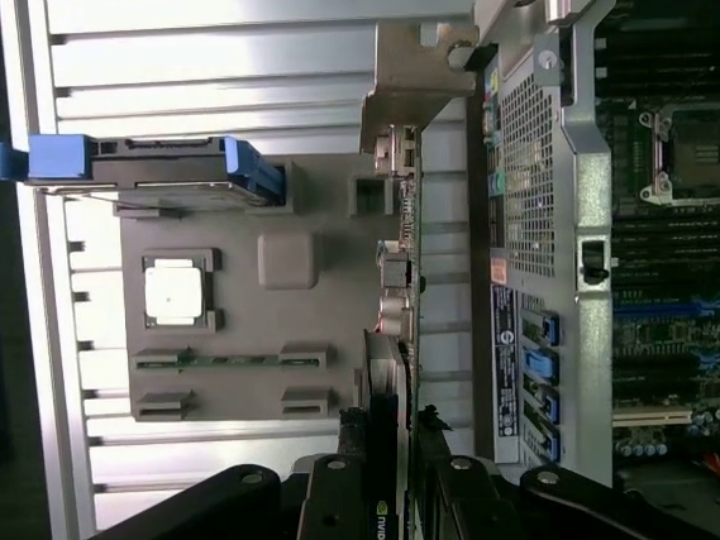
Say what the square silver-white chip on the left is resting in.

a grey holder

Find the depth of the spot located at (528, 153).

28.4 centimeters

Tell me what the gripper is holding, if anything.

The gripper is holding a graphics card with an nvidia logo.

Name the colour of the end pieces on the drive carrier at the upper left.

The end pieces are blue.

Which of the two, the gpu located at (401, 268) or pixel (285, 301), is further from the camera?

pixel (285, 301)

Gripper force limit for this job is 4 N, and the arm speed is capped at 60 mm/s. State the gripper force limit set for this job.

The gripper force limit is 4 N.

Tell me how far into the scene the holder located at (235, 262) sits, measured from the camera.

39.0 centimeters

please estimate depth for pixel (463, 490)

9.7 centimeters

